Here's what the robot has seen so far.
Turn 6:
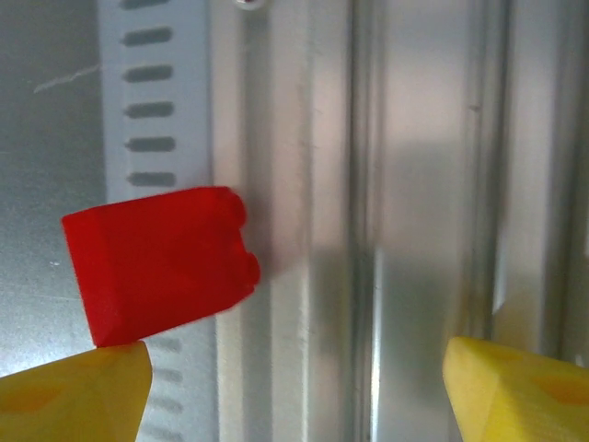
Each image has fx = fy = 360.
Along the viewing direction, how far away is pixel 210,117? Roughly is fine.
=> approx. 0.11 m
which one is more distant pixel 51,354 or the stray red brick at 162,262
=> pixel 51,354
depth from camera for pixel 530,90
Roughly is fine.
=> approx. 0.08 m
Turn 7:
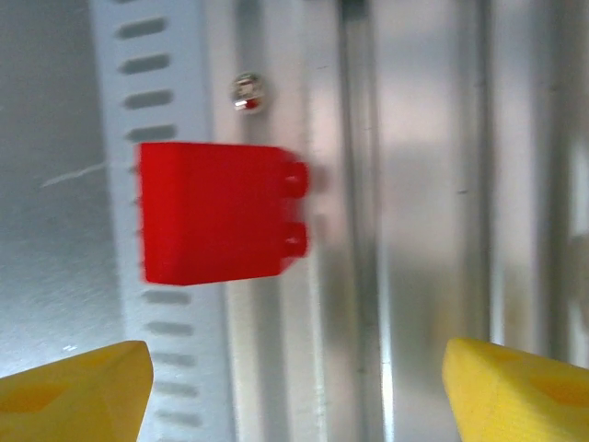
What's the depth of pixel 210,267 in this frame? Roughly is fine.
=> approx. 0.09 m
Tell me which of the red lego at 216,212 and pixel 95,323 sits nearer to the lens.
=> the red lego at 216,212
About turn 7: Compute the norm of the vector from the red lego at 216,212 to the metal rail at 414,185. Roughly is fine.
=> approx. 0.05 m
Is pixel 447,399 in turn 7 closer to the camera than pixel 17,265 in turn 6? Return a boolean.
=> true
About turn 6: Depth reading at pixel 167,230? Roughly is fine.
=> approx. 0.09 m
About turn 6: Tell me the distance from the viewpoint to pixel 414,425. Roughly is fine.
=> approx. 0.10 m
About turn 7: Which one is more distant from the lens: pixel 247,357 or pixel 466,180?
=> pixel 247,357
